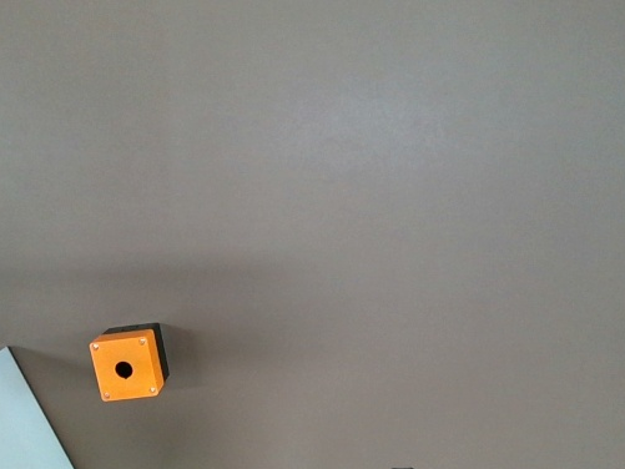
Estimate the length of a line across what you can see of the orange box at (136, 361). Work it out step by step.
Physical span ≈ 8.6 cm
Edge pixels: (95, 368), (165, 357)
Span in the image = √((165 − 95)² + (368 − 357)²) = 71 px
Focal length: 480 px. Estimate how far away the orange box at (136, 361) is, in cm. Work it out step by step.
Depth = focal length × physical span ÷ span in the image = 480 × 8.6 ÷ 71 = 58.1 cm
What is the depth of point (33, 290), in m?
0.63
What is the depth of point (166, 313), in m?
0.64
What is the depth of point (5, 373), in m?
0.62
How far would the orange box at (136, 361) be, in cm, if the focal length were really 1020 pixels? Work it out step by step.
Depth = focal length × physical span ÷ span in the image = 1020 × 8.6 ÷ 71 = 123.5 cm
